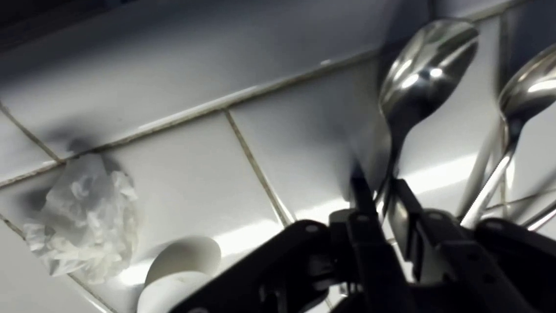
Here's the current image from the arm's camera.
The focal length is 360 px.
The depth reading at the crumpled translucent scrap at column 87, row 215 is 5.2 inches.
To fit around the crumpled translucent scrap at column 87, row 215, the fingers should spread 1.7 inches.
